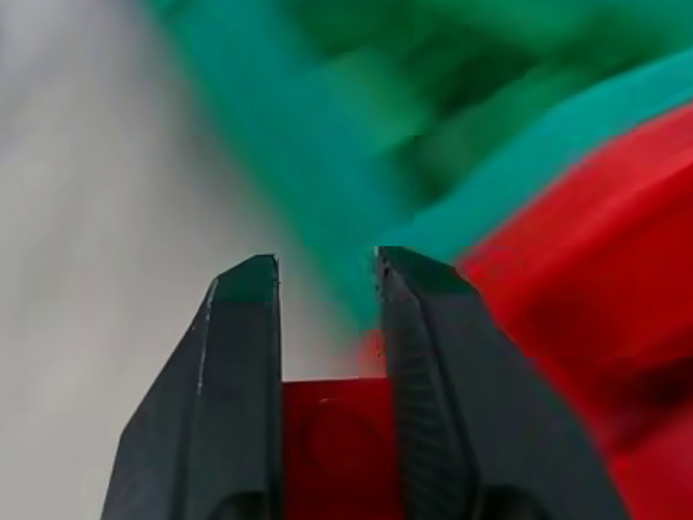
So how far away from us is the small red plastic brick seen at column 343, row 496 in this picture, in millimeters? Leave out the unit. 78
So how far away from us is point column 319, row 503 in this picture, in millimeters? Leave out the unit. 78
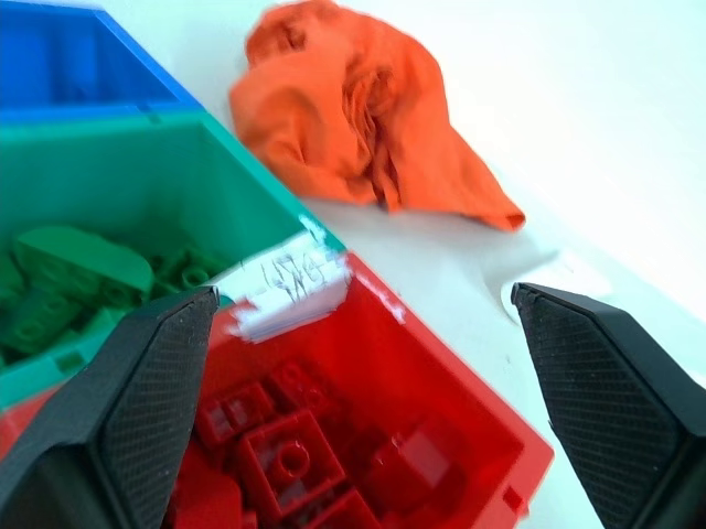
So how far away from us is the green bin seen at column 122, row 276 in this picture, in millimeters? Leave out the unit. 195
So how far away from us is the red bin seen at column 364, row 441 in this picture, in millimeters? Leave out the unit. 188
